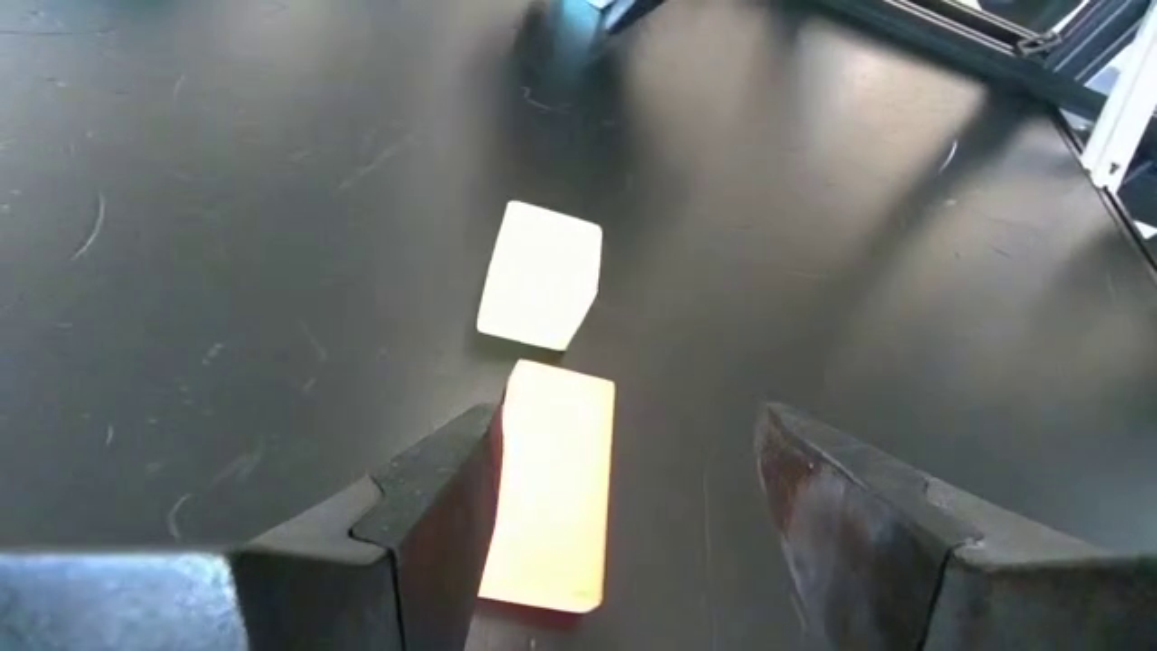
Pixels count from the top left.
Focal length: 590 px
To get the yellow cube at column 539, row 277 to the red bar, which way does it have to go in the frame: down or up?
down
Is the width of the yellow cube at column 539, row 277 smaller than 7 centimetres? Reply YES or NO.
YES.
